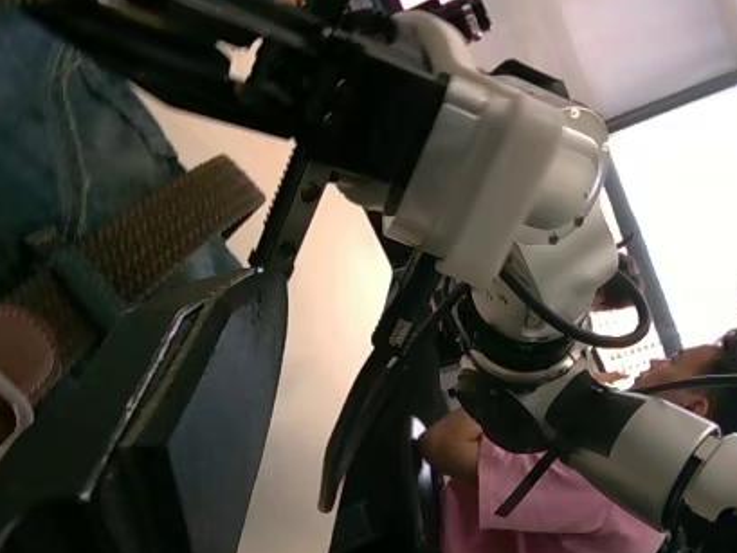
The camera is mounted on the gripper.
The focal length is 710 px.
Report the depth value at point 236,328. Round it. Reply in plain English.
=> The distance from the camera to point 236,328 is 8cm.
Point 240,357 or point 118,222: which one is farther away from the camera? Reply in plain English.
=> Depth comparison of point 240,357 and point 118,222: the farther is point 118,222.
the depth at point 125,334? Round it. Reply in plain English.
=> Relative to the camera, point 125,334 sits at a depth of 7cm.
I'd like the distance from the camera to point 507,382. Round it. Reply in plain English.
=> Point 507,382 has a depth from the camera of 39cm.
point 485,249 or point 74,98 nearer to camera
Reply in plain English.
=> Of point 485,249 and point 74,98, the shallower in depth is point 485,249.
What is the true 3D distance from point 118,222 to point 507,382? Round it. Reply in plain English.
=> The estimated distance from point 507,382 to point 118,222 is 22cm.
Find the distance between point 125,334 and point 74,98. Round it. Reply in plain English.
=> Point 125,334 and point 74,98 are 29cm apart.
